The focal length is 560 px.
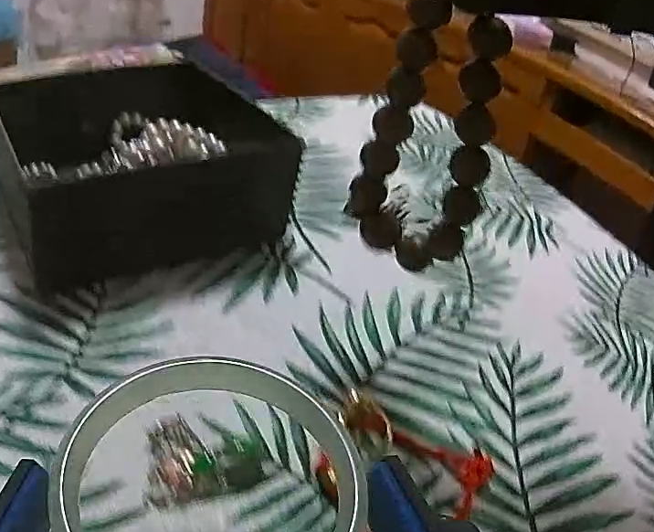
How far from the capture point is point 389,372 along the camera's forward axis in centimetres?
23.3

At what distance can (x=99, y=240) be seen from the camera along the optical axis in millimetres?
218

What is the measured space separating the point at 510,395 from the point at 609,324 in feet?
0.375

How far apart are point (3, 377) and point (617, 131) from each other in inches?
55.58

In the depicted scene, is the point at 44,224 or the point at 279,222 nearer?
the point at 44,224

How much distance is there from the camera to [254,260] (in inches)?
10.71

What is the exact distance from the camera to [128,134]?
322 millimetres

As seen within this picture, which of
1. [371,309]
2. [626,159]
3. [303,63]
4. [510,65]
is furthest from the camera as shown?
[303,63]

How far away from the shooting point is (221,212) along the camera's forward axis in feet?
0.823

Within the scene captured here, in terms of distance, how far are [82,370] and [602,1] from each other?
0.208 meters

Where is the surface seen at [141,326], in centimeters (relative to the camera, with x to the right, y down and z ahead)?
(-7.5, 2.4, 21.9)

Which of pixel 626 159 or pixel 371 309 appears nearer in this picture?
pixel 371 309

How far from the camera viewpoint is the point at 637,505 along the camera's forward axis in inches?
8.05

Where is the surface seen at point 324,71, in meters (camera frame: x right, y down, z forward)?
(0.012, -0.643, 1.793)

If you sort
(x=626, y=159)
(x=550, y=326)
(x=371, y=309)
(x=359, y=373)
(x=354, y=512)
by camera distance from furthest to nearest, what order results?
(x=626, y=159)
(x=550, y=326)
(x=371, y=309)
(x=359, y=373)
(x=354, y=512)

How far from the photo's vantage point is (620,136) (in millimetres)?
1223

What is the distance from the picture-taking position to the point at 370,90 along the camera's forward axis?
166.3 centimetres

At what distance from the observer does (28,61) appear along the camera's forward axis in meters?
1.810

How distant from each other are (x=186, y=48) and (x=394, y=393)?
1.438 m

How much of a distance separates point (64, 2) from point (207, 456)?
2126 millimetres

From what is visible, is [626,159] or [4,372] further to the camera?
[626,159]

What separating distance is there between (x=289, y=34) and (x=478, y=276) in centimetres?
176.8

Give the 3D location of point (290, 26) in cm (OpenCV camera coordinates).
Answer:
(-9.9, -84.2, 185.7)
